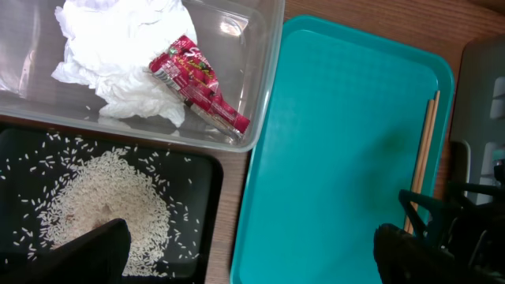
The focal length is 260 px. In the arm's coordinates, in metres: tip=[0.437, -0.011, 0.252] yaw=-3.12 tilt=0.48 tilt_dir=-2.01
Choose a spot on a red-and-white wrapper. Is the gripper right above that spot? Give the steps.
Red-and-white wrapper: at (181, 67)
Where the gripper would land: (208, 161)
Error right in the image ≈ -0.034 m
Error up in the image ≈ 0.113 m
Image right, in the arm's axes = (cos(yaw), sin(yaw)) = (cos(-3.12), sin(-3.12)) = (-1.000, -0.022)
Image up, in the arm's axes = (-sin(yaw), cos(yaw)) = (0.022, -1.000)
Move = error right × image right + error up × image up = -0.034 × (-1.000, -0.022) + 0.113 × (0.022, -1.000) = (0.036, -0.112) m
New position = tip + move = (0.437, -0.011) + (0.036, -0.112) = (0.473, -0.123) m
Length of the move = √(0.036² + (-0.112)²) = 0.118 m
Lined up (within 0.02 m)? 0.118 ≥ 0.02, so no
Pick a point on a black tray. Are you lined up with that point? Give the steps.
Black tray: at (21, 140)
Where the gripper would land: (208, 161)
Error right in the image ≈ -0.216 m
Error up in the image ≈ 0.026 m
Image right, in the arm's axes = (cos(yaw), sin(yaw)) = (cos(-3.12), sin(-3.12)) = (-1.000, -0.022)
Image up, in the arm's axes = (-sin(yaw), cos(yaw)) = (0.022, -1.000)
Move = error right × image right + error up × image up = -0.216 × (-1.000, -0.022) + 0.026 × (0.022, -1.000) = (0.217, -0.021) m
New position = tip + move = (0.437, -0.011) + (0.217, -0.021) = (0.654, -0.032) m
Length of the move = √(0.217² + (-0.021)²) = 0.218 m
Lined up (within 0.02 m)? 0.218 ≥ 0.02, so no
